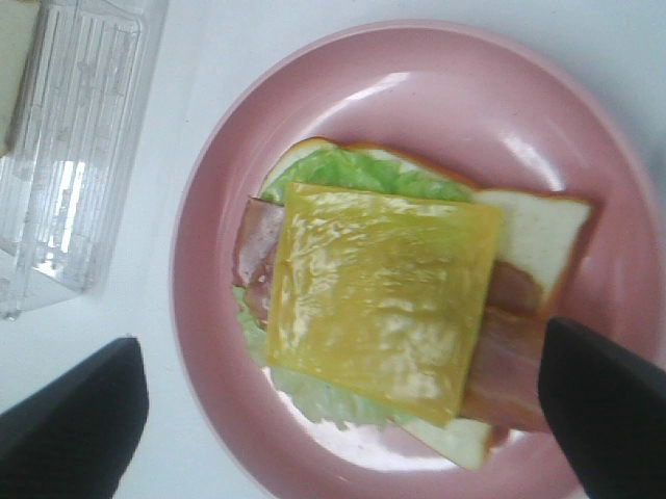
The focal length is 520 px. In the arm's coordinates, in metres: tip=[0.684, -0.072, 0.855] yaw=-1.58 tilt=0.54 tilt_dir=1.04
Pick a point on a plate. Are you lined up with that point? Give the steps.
Plate: at (447, 94)
Where the gripper would land: (427, 297)
Offset right in the image ~ -0.004 m
Offset up in the image ~ 0.078 m
Image right, in the arm's axes = (cos(yaw), sin(yaw)) = (cos(-1.58), sin(-1.58)) = (-0.009, -1.000)
Image up, in the arm's axes = (-sin(yaw), cos(yaw)) = (1.000, -0.009)
Move = offset right * image right + offset up * image up = -0.004 * (-0.009, -1.000) + 0.078 * (1.000, -0.009) = (0.078, 0.003) m
New position = tip + move = (0.684, -0.072) + (0.078, 0.003) = (0.762, -0.069) m
Distance to move = sqrt(0.078**2 + 0.003**2) = 0.078 m
Lined up (within 0.02 m)? 0.078 >= 0.02, so no
